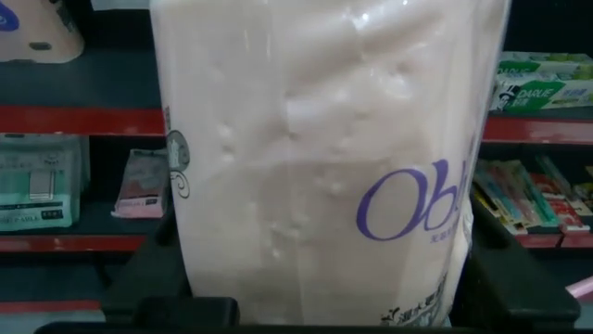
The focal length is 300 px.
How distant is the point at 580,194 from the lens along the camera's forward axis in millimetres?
887

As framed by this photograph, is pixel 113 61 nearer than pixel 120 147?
Yes

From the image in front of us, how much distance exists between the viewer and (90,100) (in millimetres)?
433

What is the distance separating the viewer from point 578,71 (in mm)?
484

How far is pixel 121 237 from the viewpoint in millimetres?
754

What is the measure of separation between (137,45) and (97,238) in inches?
19.46

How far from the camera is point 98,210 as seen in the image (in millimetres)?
779

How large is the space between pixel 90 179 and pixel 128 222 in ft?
0.587

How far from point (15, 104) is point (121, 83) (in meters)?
0.137

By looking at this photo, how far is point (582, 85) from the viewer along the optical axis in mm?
471

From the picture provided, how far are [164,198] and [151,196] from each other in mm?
32

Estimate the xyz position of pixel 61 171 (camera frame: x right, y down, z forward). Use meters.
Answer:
(-0.569, 0.010, 0.745)

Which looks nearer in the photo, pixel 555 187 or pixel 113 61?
pixel 113 61

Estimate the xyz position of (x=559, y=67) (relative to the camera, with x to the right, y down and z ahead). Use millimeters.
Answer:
(440, -165, 497)

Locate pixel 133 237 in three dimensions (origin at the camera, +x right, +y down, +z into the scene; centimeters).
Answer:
(-39.5, 17.6, 75.4)

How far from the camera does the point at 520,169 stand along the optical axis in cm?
92.1

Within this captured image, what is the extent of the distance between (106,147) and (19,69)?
452mm

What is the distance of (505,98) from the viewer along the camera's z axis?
458mm

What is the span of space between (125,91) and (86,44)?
0.164 meters

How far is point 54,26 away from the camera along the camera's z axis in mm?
450
